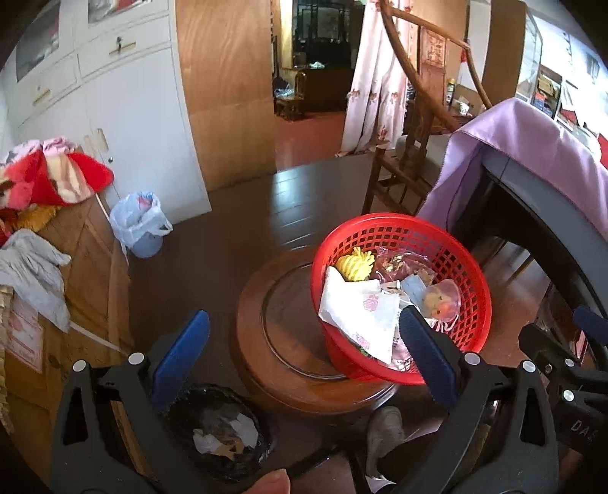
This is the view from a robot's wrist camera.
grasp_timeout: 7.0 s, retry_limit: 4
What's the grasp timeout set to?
The grasp timeout is set to 7.0 s.

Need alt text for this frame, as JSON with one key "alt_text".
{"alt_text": "Wide-angle view of a home interior with a red basket of mixed items on a round wooden surface, seen past two dark gripper arms with blue pads."}

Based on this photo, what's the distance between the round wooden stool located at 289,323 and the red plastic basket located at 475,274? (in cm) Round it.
29 cm

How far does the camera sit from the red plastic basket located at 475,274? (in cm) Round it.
23 cm

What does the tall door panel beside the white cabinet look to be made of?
It looks like it's made of wood.

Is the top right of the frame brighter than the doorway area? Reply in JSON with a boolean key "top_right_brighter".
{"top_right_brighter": true}

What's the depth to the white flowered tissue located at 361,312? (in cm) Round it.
21 cm

